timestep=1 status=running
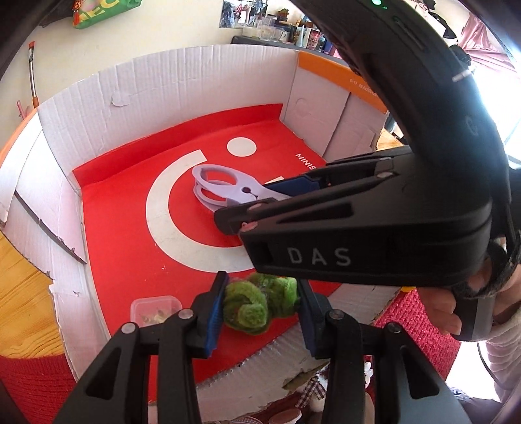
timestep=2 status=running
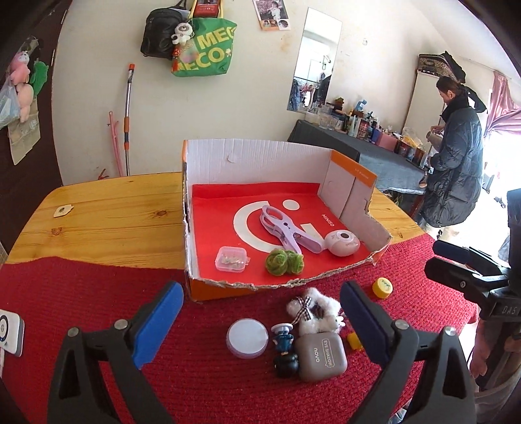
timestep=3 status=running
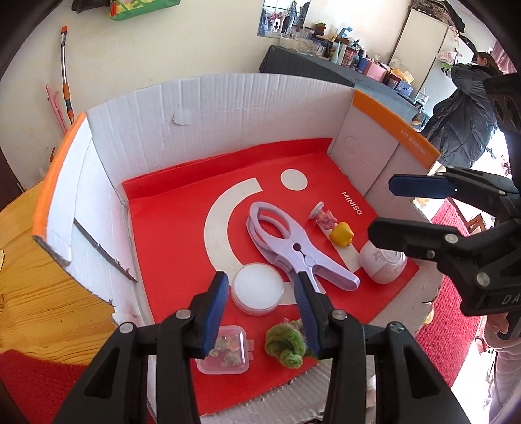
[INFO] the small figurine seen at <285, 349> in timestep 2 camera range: 154 millimeters.
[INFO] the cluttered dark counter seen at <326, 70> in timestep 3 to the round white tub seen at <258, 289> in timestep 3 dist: 882 millimeters.
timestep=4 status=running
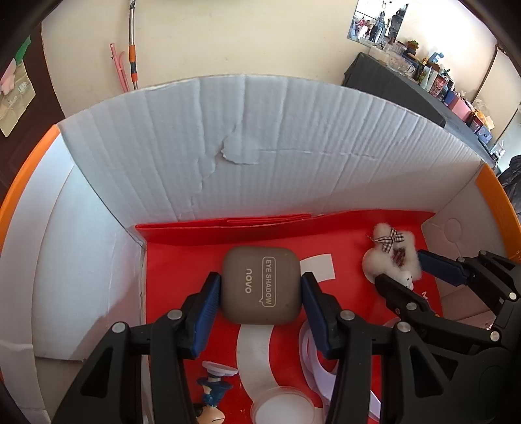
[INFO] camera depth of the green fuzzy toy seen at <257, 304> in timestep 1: 88 millimeters.
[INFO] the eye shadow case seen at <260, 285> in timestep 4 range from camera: 108 millimeters.
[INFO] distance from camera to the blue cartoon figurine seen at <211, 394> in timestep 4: 79 millimeters.
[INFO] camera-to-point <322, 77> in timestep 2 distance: 1088 millimeters.
